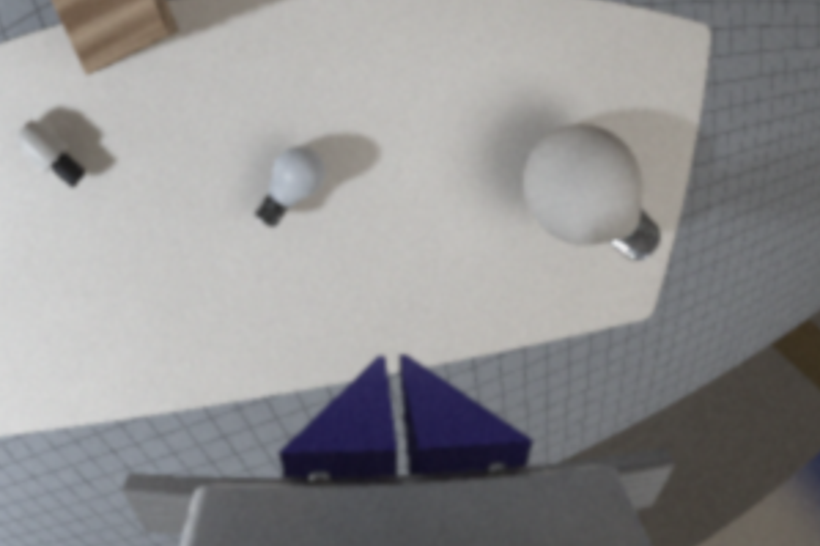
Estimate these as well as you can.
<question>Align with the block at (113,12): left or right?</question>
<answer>Left</answer>
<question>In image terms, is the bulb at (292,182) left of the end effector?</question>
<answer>Yes</answer>
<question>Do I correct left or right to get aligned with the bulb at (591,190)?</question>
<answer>Right</answer>
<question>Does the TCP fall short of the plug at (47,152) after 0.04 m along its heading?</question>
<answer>Yes</answer>
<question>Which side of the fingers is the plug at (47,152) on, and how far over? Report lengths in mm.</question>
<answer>Left: 131 mm</answer>
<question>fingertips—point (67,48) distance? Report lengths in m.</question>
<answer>About 0.174 m</answer>
